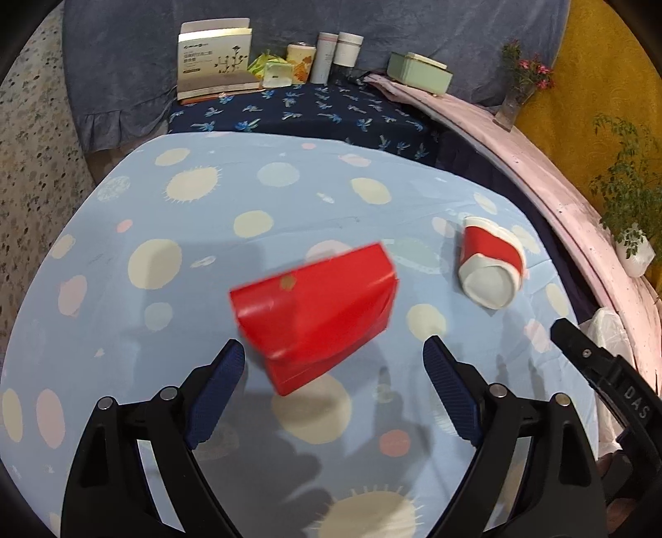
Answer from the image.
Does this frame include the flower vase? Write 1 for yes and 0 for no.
1

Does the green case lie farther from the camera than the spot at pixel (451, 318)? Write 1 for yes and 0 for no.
1

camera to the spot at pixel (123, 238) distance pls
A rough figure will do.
Approximately 18cm.

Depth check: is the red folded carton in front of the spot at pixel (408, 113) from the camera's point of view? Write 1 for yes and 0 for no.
1

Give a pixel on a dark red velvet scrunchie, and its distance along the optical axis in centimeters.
I don't see a dark red velvet scrunchie.

